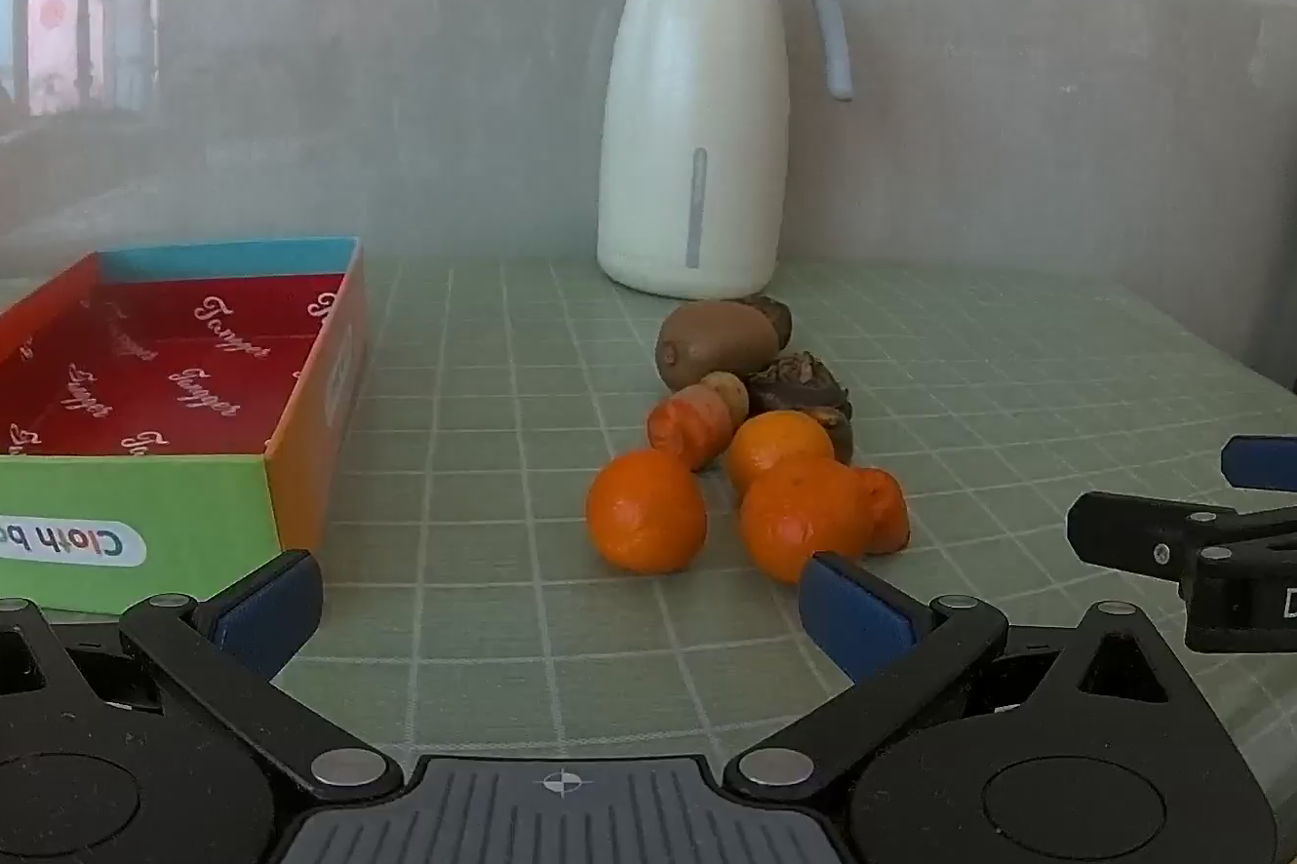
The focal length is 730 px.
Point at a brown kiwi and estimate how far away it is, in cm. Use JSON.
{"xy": [701, 338], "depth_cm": 32.2}
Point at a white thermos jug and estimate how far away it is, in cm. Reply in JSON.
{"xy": [696, 88], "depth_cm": 42.5}
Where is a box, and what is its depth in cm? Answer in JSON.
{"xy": [133, 436], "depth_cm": 28.3}
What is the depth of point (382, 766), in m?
0.060
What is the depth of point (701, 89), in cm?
42.4
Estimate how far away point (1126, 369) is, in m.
0.398
